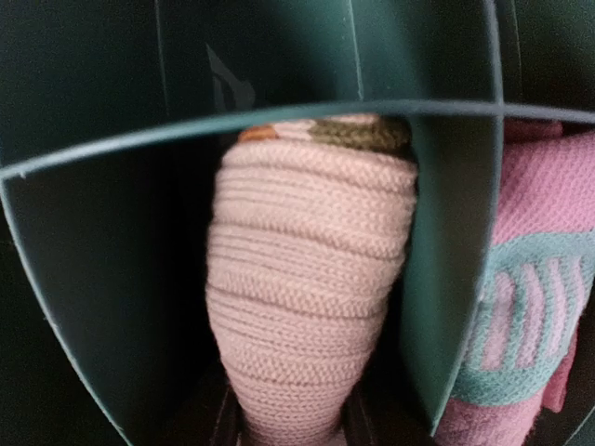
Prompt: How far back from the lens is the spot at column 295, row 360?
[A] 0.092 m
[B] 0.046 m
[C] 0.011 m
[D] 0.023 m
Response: B

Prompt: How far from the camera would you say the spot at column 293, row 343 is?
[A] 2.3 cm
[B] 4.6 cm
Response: B

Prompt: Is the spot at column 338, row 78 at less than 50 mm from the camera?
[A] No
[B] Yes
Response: A

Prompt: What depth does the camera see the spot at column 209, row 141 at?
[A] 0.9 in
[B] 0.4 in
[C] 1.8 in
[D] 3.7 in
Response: D

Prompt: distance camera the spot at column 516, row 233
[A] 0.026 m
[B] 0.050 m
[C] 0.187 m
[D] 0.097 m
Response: B

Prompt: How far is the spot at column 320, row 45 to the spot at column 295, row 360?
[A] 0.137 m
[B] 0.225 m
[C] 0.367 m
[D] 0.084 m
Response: D

